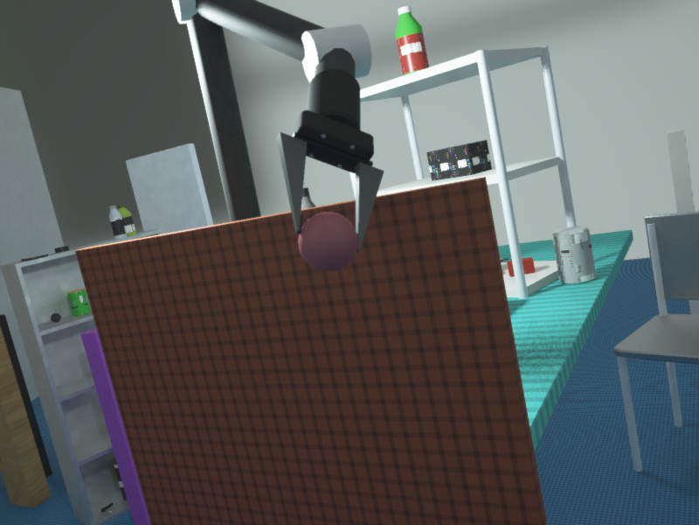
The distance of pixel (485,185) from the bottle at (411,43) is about 0.91 m.
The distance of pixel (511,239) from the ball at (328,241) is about 0.79 m.
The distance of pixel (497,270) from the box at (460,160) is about 0.83 m.
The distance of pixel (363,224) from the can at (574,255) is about 0.81 m.
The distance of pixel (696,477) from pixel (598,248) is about 1.11 m.
